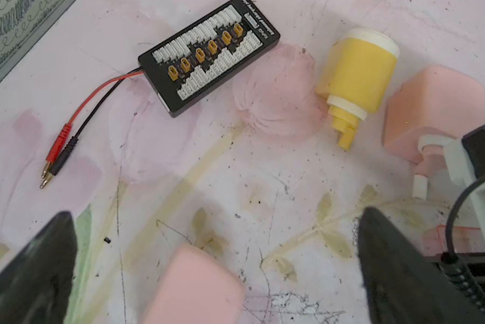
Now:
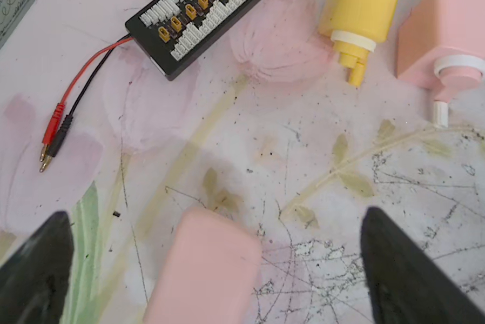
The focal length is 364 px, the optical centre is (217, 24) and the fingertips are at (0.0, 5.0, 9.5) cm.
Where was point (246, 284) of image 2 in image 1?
out of view
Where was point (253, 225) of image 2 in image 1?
[235, 270]
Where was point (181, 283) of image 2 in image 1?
[168, 316]
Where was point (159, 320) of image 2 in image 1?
out of view
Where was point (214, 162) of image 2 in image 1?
[205, 202]
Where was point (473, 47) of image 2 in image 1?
[454, 130]
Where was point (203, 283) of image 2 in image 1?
[188, 319]
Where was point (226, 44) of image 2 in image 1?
[228, 90]
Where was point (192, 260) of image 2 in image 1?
[180, 296]
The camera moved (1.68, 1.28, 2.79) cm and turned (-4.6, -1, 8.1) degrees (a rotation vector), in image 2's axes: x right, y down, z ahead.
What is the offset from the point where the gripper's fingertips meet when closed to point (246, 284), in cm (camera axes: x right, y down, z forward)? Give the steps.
In image 1: out of view, so can't triangulate
Estimated depth ≈ 20.5 cm
Right of the camera ≈ 1.7 cm
Down from the camera ≈ 13.8 cm
Offset = (right, down, depth) − fingertips = (1.7, 13.8, 20.5) − (0.0, 5.0, 9.5) = (1.7, 8.8, 11.0) cm
Would the fingertips close on that exact spot? no
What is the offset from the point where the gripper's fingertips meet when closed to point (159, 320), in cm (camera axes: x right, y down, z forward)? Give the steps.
In image 1: out of view, so can't triangulate
Estimated depth ≈ 19.7 cm
Right of the camera ≈ -3.1 cm
Down from the camera ≈ 15.0 cm
Offset = (right, down, depth) − fingertips = (-3.1, 15.0, 19.7) − (0.0, 5.0, 9.5) = (-3.1, 10.0, 10.2) cm
Would the fingertips close on that exact spot? no
